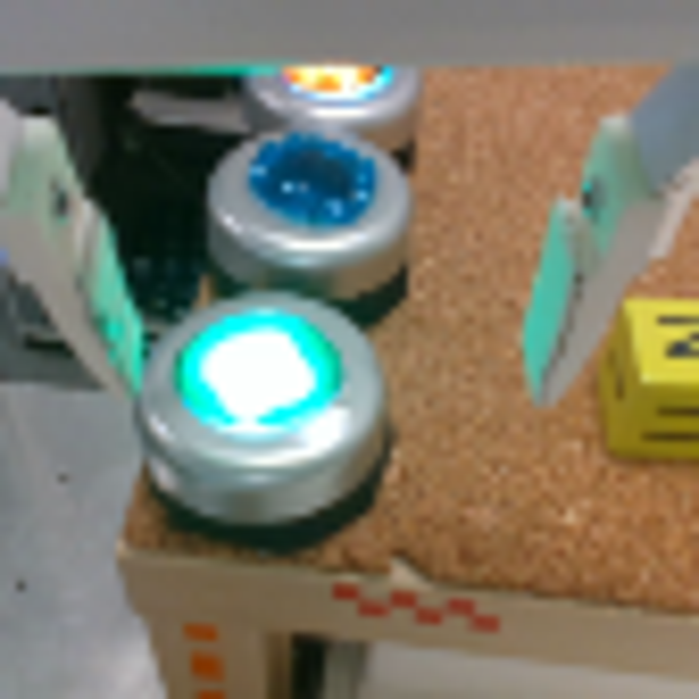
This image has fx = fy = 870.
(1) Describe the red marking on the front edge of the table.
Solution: It is a row of small red squares staggered in a zigzag, checker-like pattern.
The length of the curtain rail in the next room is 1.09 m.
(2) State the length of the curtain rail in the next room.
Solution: The curtain rail in the next room is 1.09 m long.
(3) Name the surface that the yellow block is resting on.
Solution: A brown, speckled, cork-like tabletop
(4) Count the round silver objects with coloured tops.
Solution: Three
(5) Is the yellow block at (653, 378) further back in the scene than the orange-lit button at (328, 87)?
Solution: no
